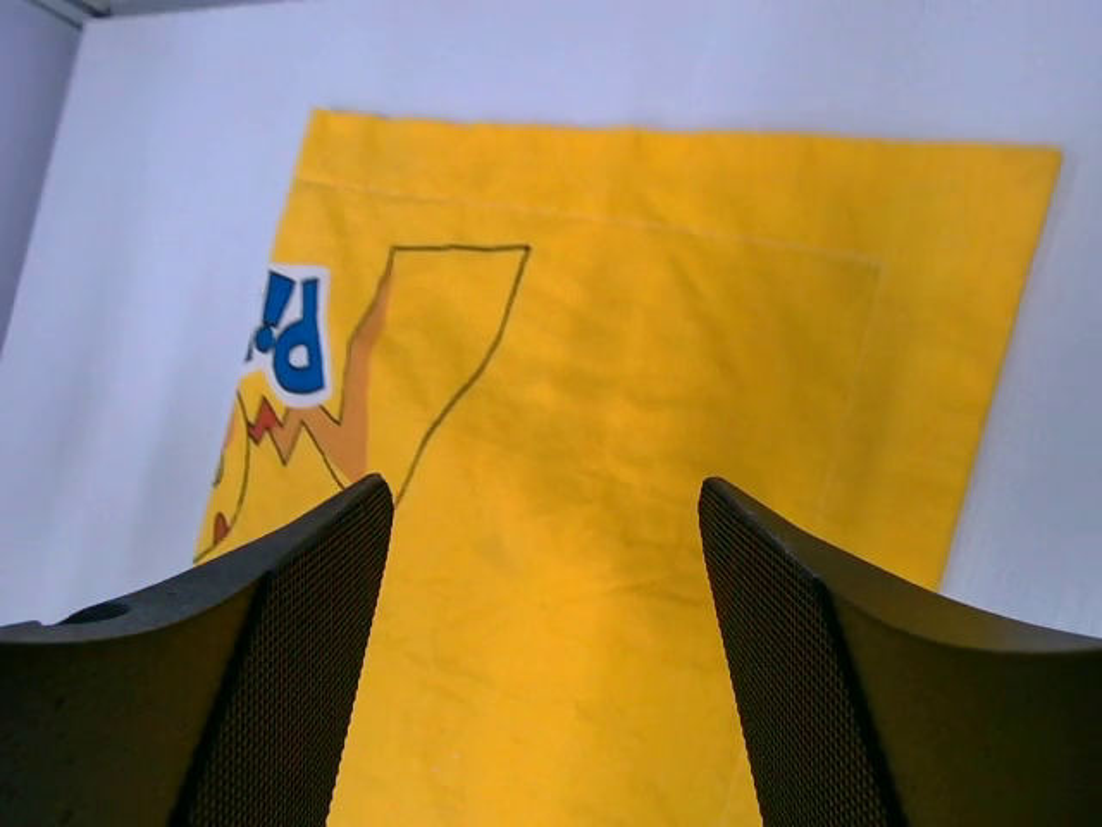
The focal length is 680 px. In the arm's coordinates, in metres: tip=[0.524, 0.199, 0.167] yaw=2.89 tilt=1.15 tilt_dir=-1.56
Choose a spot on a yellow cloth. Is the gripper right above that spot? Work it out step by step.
Yellow cloth: pixel (579, 323)
Where the gripper would land: (712, 520)
Offset right in the image ≈ -0.054 m
Offset up in the image ≈ 0.086 m
Image right, in the arm's axes = (cos(yaw), sin(yaw)) = (cos(2.89), sin(2.89)) = (-0.969, 0.249)
Image up, in the arm's axes = (-sin(yaw), cos(yaw)) = (-0.249, -0.969)
Move = offset right × image right + offset up × image up = -0.054 × (-0.969, 0.249) + 0.086 × (-0.249, -0.969) = (0.031, -0.097) m
Goal = tip + move = (0.524, 0.199) + (0.031, -0.097) = (0.555, 0.102) m
Length of the move = √(0.031² + (-0.097)²) = 0.102 m
Lined up (within 0.02 m)? 0.102 ≥ 0.02, so no
